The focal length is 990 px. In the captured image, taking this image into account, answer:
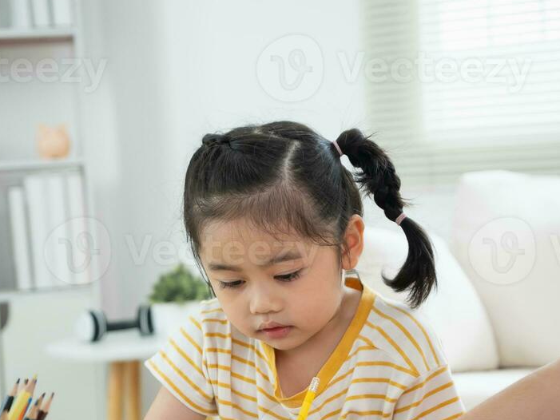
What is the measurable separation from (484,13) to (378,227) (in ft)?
2.70

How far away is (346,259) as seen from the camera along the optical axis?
1217 millimetres

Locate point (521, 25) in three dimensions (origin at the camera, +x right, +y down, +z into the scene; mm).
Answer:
(731, -557, 2991)

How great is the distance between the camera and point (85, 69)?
130 inches

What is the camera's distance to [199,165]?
120 cm

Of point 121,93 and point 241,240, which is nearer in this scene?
point 241,240

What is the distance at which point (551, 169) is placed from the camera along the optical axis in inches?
116

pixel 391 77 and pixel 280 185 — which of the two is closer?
pixel 280 185

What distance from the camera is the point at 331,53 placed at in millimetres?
3268

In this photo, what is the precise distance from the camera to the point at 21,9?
9.77 feet

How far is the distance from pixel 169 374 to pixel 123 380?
1564mm

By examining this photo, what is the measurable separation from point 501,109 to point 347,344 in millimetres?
2011

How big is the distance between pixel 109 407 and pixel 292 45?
1.32 meters

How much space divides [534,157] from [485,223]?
1.47ft

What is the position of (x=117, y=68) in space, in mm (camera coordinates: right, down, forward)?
(-541, -471, 3383)

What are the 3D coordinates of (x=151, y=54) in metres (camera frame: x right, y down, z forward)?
(-0.42, -0.51, 3.34)

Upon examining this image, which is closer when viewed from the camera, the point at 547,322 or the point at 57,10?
the point at 547,322

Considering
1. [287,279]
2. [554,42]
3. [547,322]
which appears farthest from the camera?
[554,42]

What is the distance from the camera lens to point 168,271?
10.8ft

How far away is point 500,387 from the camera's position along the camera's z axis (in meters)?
2.21

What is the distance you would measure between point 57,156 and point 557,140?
151 centimetres

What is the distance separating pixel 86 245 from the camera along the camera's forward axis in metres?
3.04

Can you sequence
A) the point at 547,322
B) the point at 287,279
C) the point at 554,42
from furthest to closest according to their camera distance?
the point at 554,42
the point at 547,322
the point at 287,279
